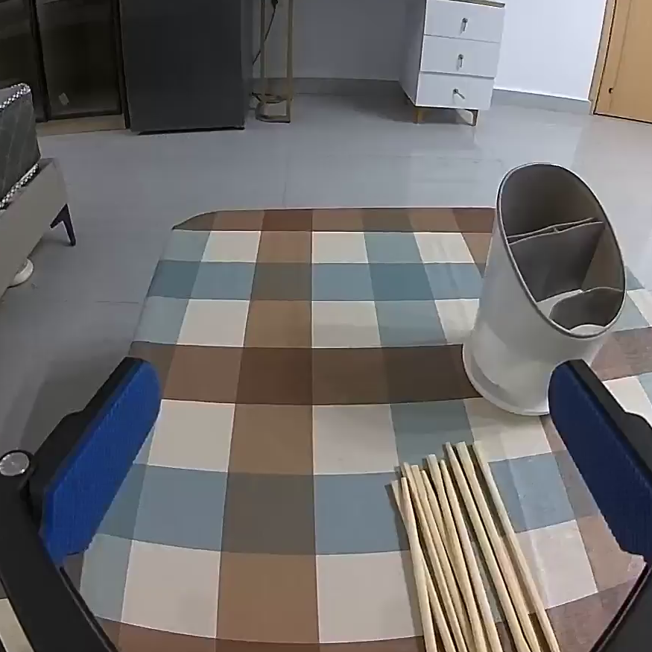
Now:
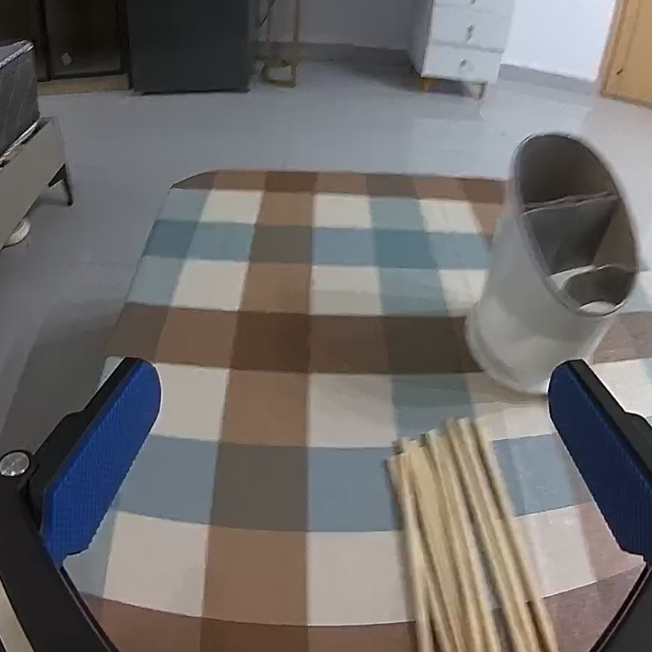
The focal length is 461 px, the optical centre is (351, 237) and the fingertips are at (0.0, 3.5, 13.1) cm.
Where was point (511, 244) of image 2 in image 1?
[501, 272]
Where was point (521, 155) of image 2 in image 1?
[507, 187]
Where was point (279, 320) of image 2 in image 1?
[282, 355]
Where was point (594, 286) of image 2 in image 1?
[584, 309]
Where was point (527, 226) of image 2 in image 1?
[516, 255]
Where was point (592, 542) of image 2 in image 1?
[594, 554]
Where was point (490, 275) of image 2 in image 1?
[482, 303]
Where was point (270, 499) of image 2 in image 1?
[279, 525]
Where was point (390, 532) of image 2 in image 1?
[395, 552]
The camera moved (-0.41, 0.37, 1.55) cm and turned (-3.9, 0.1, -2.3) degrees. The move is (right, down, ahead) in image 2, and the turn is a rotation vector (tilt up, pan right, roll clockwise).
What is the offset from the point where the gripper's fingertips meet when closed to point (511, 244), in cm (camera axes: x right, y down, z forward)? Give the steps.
In image 1: (501, 272)
Lens distortion: too large to triangulate
Depth ≈ 28.6 cm
Right of the camera ≈ 10.4 cm
Down from the camera ≈ 0.4 cm
From the fingertips = (right, down, depth) - fingertips = (10.4, 0.4, 28.6) - (0.0, 3.5, 13.1) = (10.4, -3.1, 15.5) cm
Is that point where the fingertips would close? no
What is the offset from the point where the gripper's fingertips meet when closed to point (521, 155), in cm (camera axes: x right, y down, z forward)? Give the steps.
In image 1: (507, 187)
Lens distortion: too large to triangulate
Depth ≈ 28.9 cm
Right of the camera ≈ 11.4 cm
Down from the camera ≈ -5.4 cm
From the fingertips = (right, down, depth) - fingertips = (11.4, -5.4, 28.9) - (0.0, 3.5, 13.1) = (11.4, -8.9, 15.8) cm
Is that point where the fingertips would close? no
